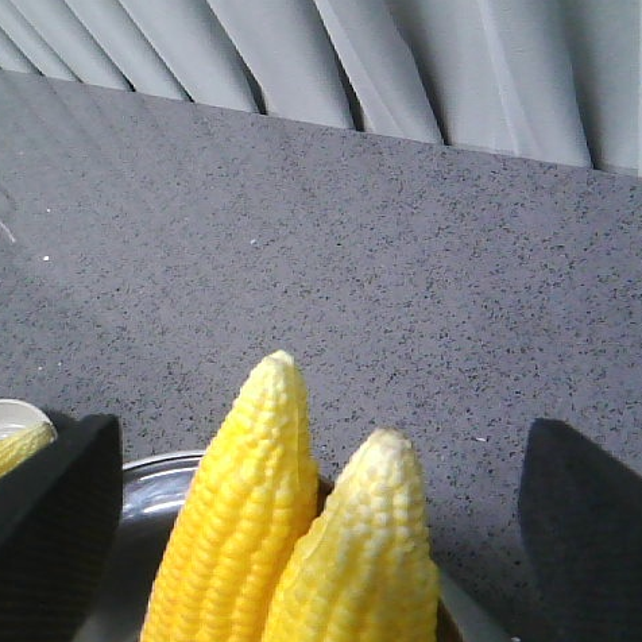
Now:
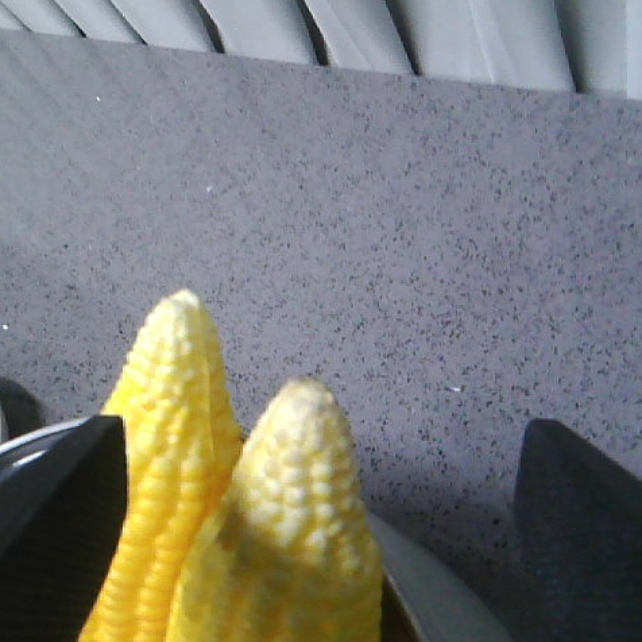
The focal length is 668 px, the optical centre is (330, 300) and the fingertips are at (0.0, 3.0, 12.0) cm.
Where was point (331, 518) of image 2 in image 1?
[407, 538]
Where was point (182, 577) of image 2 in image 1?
[282, 585]
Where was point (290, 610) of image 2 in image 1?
[375, 609]
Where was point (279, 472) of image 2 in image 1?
[369, 500]
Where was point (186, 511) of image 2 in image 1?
[277, 533]
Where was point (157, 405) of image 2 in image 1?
[258, 444]
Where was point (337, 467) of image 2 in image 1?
[413, 498]
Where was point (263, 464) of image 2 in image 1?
[356, 493]
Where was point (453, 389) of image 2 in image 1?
[479, 439]
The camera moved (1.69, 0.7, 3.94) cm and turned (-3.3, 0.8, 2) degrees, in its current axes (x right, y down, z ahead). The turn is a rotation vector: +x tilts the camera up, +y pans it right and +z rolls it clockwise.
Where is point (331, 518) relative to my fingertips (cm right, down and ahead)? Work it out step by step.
Same point in image 1: (407, 538)
Lens distortion: small
Corrected for the turn = (407, 538) rotated by (3.3, -0.8, -2) degrees = (404, 493)
Shift in x = 404 - 331 = 73 px
Pixels from centre = 404 - 330 = 74 px
Depth = (focal length * move right - pixels from centre * move ahead) / shift = (668 * 1.69 - 74 * 3.94) / 73 = (1128.92 - 291.56) / 73 = 837.36 / 73 = 11.5 cm
Right of the camera = (x - centre x) * depth / focal length = (331 - 330) * 11.5 / 668 = 0.0 cm
Down from the camera = (y - centre y) * depth / focal length = (518 - 300) * 11.5 / 668 = 3.8 cm
From the fingertips = (right, down, depth) - fingertips = (0.0, 3.8, 11.5) - (0.0, 3.0, 12.0) = (0.0, 0.8, -0.5) cm
Between the fingers? yes
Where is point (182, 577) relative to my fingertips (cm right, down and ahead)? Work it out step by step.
Same point in image 1: (282, 585)
Lens distortion: small
Corrected for the turn = (282, 585) rotated by (3.3, -0.8, -2) degrees = (283, 542)
Shift in x = 283 - 182 = 101 px
Pixels from centre = 283 - 330 = -47 px
Depth = (focal length * move right - pixels from centre * move ahead) / shift = (668 * 1.69 - (-47) * 3.94) / 101 = (1128.92 - (-185.18)) / 101 = 1314.1 / 101 = 13.0 cm
Right of the camera = (x - centre x) * depth / focal length = (182 - 330) * 13.0 / 668 = -2.9 cm
Down from the camera = (y - centre y) * depth / focal length = (577 - 300) * 13.0 / 668 = 5.4 cm
From the fingertips = (right, down, depth) - fingertips = (-2.9, 5.4, 13.0) - (0.0, 3.0, 12.0) = (-2.9, 2.4, 1.0) cm
Between the fingers? no
